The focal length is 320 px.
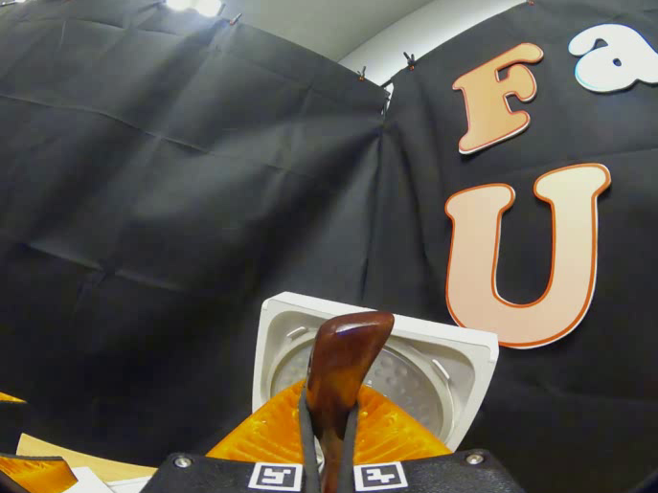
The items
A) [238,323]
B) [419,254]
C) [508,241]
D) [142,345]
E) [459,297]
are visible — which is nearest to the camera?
[508,241]

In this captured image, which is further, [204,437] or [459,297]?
[204,437]

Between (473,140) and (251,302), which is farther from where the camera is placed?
(251,302)

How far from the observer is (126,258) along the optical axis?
70.5 cm

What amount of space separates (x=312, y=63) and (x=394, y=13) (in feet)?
4.631

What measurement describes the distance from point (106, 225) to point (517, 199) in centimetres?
89.8

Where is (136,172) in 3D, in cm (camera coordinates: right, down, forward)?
(-52.1, -22.6, 69.9)

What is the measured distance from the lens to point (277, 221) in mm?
918

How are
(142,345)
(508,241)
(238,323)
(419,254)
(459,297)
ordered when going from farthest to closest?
(238,323) > (142,345) > (419,254) > (459,297) > (508,241)

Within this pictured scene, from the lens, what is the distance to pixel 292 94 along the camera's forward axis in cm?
96.9

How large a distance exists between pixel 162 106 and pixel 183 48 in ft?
0.872

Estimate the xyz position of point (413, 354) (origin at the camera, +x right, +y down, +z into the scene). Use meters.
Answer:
(0.054, 0.078, 0.180)

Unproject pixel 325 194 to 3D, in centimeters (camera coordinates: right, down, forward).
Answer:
(-1.2, -18.4, 95.6)

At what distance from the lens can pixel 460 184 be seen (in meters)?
0.452

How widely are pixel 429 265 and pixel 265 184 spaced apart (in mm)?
598

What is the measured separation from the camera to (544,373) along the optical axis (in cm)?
25.2

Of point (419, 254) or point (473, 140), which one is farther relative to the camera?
point (419, 254)

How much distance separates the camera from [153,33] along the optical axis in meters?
0.641

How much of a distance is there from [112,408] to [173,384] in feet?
0.592

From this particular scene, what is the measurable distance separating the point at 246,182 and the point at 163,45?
2.016 ft

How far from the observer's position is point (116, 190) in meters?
0.673

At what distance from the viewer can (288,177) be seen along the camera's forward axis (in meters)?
0.924

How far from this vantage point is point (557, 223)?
0.902 feet
